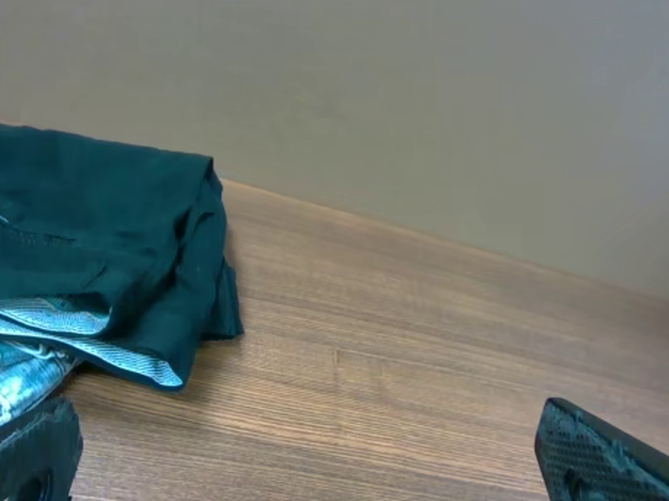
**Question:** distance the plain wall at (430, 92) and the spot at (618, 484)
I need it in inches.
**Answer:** 21.2

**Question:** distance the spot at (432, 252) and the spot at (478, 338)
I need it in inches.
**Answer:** 6.4

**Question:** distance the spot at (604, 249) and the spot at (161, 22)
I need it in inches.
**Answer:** 25.3

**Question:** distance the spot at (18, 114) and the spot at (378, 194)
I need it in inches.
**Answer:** 18.2

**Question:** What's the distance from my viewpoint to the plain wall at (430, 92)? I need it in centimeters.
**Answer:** 56.0

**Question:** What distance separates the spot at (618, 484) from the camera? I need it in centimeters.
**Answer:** 7.3

